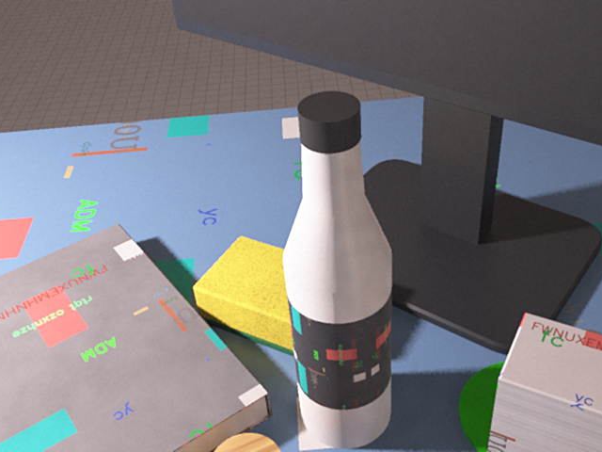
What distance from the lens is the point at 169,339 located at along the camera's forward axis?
512 millimetres

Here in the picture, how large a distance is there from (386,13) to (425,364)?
250mm

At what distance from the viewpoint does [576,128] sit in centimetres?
46.7

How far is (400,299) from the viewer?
54.7cm

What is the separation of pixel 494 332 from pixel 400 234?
129 mm

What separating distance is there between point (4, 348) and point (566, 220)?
0.455 metres

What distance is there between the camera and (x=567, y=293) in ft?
1.771

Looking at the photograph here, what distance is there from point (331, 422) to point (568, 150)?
1.335 feet

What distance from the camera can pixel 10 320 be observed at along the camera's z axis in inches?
21.23

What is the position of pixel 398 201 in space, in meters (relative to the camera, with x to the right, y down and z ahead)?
(0.087, -0.021, 0.643)

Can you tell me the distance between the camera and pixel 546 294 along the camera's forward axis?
0.540 metres

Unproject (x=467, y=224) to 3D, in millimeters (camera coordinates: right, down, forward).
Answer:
(135, -1, 584)

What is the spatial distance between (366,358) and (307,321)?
0.043 metres

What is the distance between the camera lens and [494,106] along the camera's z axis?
0.497 metres

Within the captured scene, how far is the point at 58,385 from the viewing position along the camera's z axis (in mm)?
487

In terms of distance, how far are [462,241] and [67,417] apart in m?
0.331

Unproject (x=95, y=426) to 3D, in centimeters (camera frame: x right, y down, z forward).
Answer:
(-13.0, 12.7, 45.8)

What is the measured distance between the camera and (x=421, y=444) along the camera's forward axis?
0.458 m
